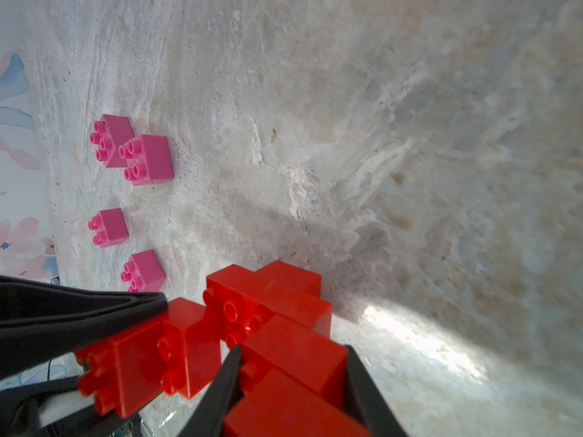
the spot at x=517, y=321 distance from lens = 85 mm
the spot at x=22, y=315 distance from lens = 111 mm
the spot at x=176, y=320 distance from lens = 112 mm
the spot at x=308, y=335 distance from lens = 85 mm
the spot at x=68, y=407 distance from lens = 120 mm
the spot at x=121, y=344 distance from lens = 100 mm
